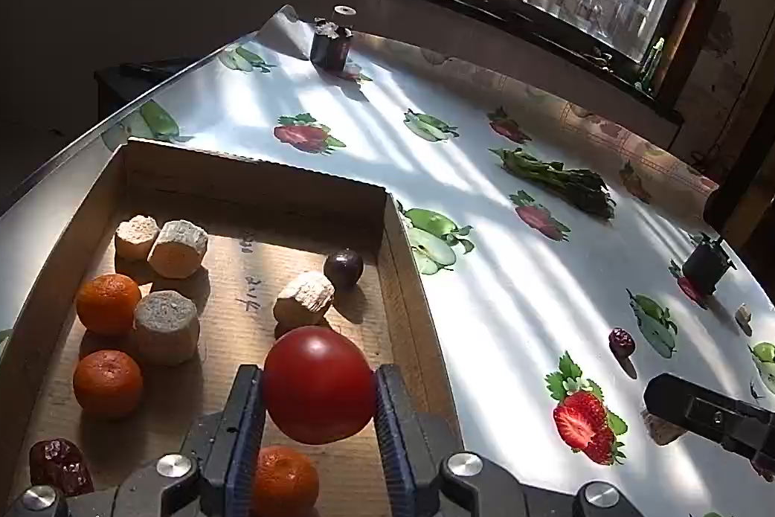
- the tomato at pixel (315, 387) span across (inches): 1
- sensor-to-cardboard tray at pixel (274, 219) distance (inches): 13
